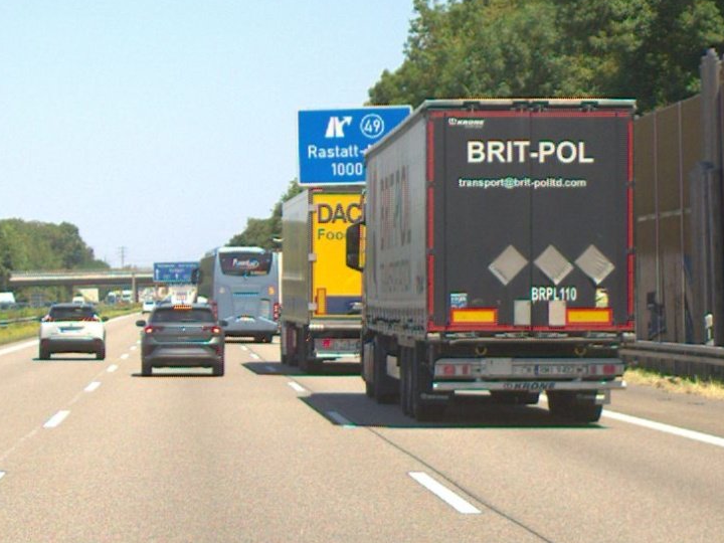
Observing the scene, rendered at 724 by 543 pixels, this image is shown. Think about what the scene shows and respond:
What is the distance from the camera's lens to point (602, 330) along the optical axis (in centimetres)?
4100

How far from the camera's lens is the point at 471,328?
134 feet

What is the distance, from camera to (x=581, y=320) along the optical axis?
41.0 m

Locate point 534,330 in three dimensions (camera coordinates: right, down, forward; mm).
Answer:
(2041, 694, 40961)

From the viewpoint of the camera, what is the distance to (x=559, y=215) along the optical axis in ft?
134

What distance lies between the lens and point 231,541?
72.9ft

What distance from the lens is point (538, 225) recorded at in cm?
4097

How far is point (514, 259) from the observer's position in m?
41.0

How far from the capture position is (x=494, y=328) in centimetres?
4094

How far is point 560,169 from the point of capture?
41.0m
